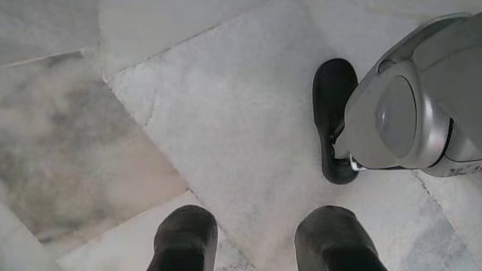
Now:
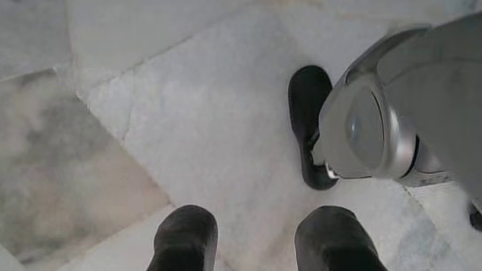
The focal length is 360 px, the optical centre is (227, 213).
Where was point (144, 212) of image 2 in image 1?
[162, 197]
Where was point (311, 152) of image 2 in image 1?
[333, 145]
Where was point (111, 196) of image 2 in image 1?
[131, 180]
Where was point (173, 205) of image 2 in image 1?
[191, 192]
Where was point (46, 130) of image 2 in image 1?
[70, 112]
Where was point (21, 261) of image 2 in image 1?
[41, 240]
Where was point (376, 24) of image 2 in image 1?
[406, 19]
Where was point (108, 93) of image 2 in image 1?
[133, 78]
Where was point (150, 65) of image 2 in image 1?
[176, 52]
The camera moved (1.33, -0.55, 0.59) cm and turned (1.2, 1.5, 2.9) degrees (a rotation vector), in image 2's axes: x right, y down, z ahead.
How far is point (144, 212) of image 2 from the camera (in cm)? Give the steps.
Match in image 1: (162, 197)
Lens distortion: small
With the camera's turn undone = (162, 197) rotated by (-1.2, -1.5, -2.9) degrees = (152, 208)
Shift in x = 152 - 144 = 8 px, too small to triangulate
Depth: about 59.8 cm
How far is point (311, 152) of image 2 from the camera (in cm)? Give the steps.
Match in image 1: (333, 145)
Lens distortion: small
With the camera's turn undone = (333, 145) rotated by (-1.2, -1.5, -2.9) degrees = (319, 148)
Shift in x = 319 - 311 = 8 px, too small to triangulate
Depth: about 53.8 cm
